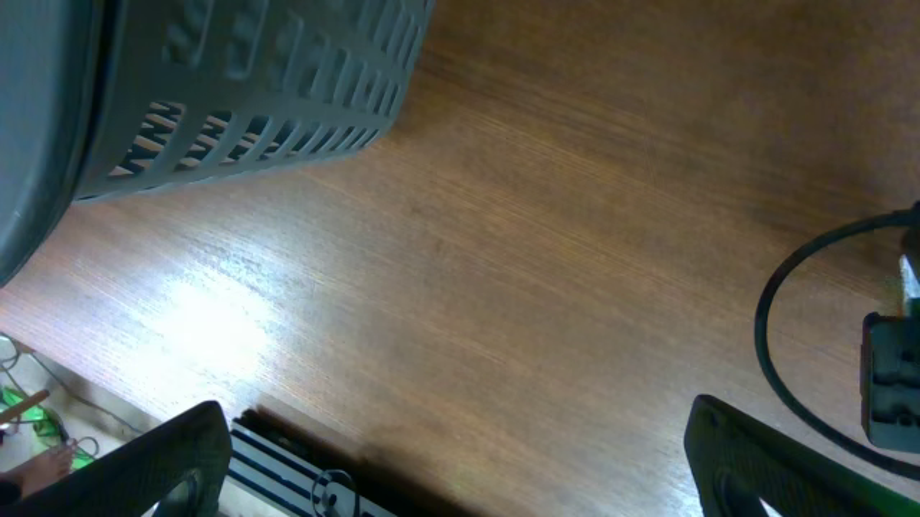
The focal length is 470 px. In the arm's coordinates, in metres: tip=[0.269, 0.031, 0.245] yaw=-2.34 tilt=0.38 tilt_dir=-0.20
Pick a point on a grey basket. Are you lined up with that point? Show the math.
Grey basket: at (253, 85)
Spot straight below the gripper: (534, 259)
Error right in the image ~ -0.080 m
Error up in the image ~ 0.081 m
Image right, in the arm's axes = (cos(yaw), sin(yaw)) = (cos(-2.34), sin(-2.34)) = (-0.696, -0.718)
Image up, in the arm's axes = (-sin(yaw), cos(yaw)) = (0.718, -0.696)
Move = error right * image right + error up * image up = -0.080 * (-0.696, -0.718) + 0.081 * (0.718, -0.696) = (0.114, 0.001) m
Goal = tip + move = (0.269, 0.031) + (0.114, 0.001) = (0.383, 0.032) m
Length of the move = sqrt(0.114**2 + 0.001**2) = 0.114 m
Lined up (within 0.02 m)? 0.114 >= 0.02, so no
